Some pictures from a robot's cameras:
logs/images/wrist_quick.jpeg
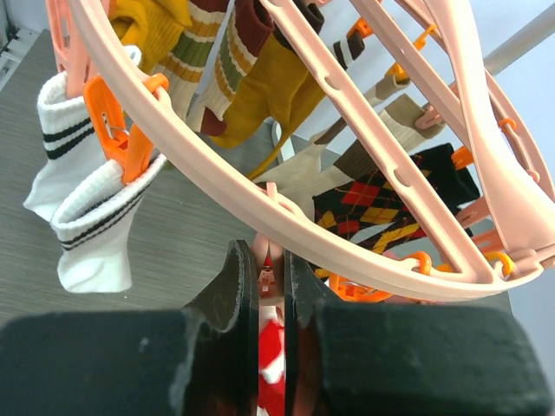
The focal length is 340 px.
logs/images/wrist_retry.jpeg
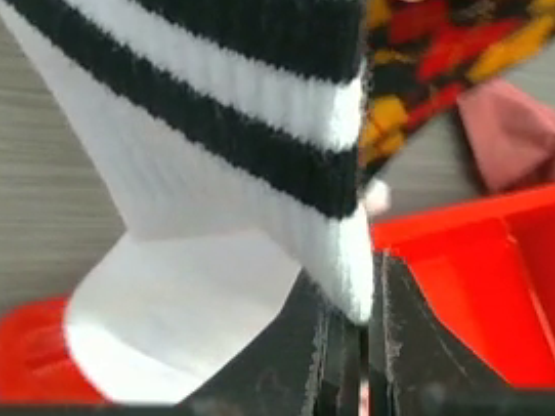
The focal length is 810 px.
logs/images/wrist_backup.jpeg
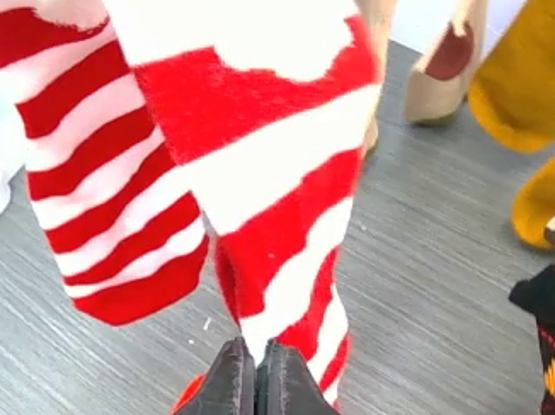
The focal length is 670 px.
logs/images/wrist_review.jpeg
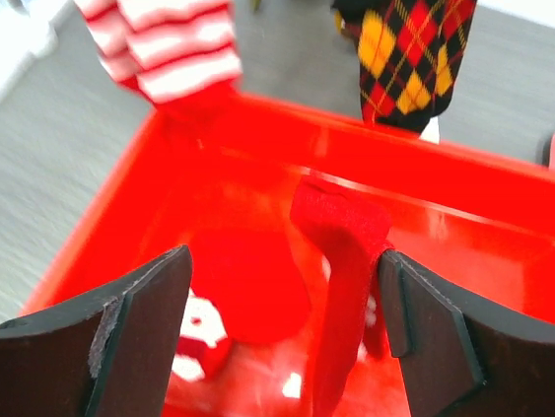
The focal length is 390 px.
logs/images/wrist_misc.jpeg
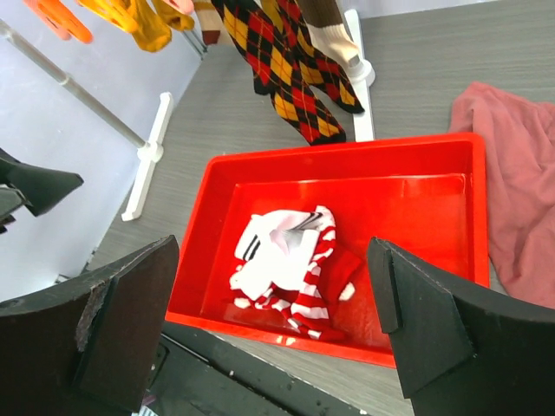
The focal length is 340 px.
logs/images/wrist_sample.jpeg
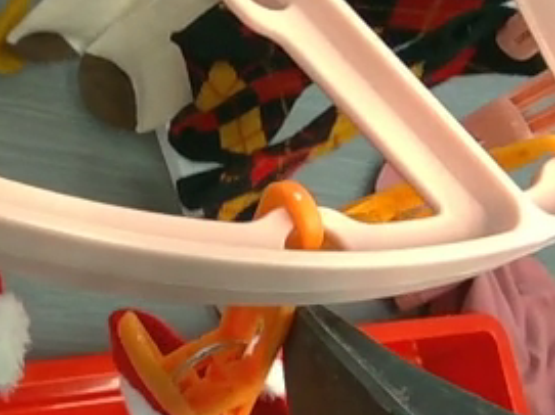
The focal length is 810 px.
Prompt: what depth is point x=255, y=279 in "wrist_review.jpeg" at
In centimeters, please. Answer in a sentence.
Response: The camera sees point x=255, y=279 in "wrist_review.jpeg" at a depth of 34.4 cm.

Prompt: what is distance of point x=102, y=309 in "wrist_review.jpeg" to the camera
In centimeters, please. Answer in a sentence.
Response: The camera sees point x=102, y=309 in "wrist_review.jpeg" at a depth of 8.6 cm.

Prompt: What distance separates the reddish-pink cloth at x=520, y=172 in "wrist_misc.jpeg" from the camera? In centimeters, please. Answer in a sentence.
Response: In camera coordinates, the reddish-pink cloth at x=520, y=172 in "wrist_misc.jpeg" has a depth of 41.7 cm.

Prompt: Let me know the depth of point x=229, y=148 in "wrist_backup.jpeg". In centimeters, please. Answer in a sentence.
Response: Relative to the camera, point x=229, y=148 in "wrist_backup.jpeg" sits at a depth of 12.7 cm.

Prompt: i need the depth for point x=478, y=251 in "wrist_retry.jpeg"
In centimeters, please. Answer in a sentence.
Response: In camera coordinates, point x=478, y=251 in "wrist_retry.jpeg" has a depth of 59.9 cm.

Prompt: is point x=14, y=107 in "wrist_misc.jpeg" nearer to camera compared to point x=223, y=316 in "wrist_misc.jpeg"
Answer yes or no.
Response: No

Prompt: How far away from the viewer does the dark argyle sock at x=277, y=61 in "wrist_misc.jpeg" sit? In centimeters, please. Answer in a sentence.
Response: The dark argyle sock at x=277, y=61 in "wrist_misc.jpeg" sits 43.7 cm from the camera.

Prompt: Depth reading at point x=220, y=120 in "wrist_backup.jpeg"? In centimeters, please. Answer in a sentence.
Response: The depth at point x=220, y=120 in "wrist_backup.jpeg" is 12.7 cm.

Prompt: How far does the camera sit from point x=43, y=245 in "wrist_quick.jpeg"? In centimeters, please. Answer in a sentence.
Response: Seen from the camera, point x=43, y=245 in "wrist_quick.jpeg" lies at a depth of 42.7 cm.

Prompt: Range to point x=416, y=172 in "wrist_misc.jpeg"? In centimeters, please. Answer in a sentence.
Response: The depth at point x=416, y=172 in "wrist_misc.jpeg" is 50.5 cm.

